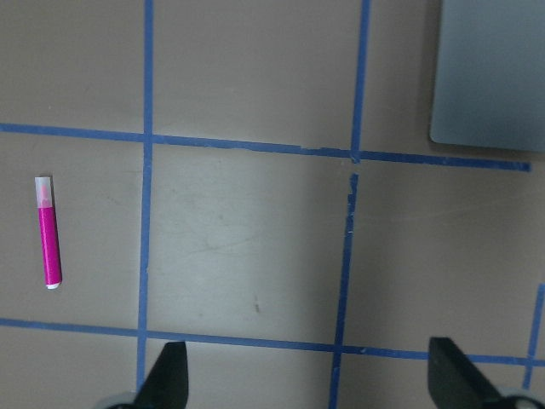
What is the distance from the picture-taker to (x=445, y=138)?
436 millimetres

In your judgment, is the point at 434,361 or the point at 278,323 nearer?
the point at 434,361

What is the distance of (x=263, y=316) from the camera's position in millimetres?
473

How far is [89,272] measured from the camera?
1.520 feet

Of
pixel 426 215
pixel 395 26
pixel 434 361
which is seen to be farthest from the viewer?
pixel 426 215

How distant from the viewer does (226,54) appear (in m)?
0.424

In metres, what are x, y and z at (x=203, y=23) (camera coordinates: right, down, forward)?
(-0.078, -0.192, 0.419)

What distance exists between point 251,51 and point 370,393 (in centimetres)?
43.0

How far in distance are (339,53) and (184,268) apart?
299 millimetres

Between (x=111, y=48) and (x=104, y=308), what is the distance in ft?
0.976

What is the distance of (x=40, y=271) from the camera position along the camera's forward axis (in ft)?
1.519

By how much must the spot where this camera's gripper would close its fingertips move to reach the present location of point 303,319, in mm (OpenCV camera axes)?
(21, 81, 313)

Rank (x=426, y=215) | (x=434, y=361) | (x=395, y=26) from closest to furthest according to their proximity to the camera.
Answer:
(x=434, y=361)
(x=395, y=26)
(x=426, y=215)

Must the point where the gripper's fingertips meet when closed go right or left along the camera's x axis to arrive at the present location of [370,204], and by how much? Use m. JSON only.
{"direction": "right", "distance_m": 0.095}

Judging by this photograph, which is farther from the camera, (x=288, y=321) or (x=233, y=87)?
(x=288, y=321)

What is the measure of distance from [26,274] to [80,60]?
256 mm

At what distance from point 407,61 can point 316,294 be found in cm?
28.1

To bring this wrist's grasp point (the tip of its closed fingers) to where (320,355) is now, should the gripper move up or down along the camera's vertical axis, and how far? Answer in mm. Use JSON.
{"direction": "down", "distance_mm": 127}

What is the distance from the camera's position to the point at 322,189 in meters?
0.448

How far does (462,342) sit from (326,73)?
359mm

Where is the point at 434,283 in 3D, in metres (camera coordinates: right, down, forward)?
(0.188, 0.094, 0.466)

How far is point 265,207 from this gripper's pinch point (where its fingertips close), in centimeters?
29.7

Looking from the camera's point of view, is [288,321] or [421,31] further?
[288,321]

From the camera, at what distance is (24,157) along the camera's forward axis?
1.448 ft

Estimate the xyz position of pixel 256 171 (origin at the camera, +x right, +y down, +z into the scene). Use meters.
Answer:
(-0.022, -0.036, 0.444)

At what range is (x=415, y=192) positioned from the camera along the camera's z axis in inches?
17.66

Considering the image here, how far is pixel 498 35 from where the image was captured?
1.368 ft
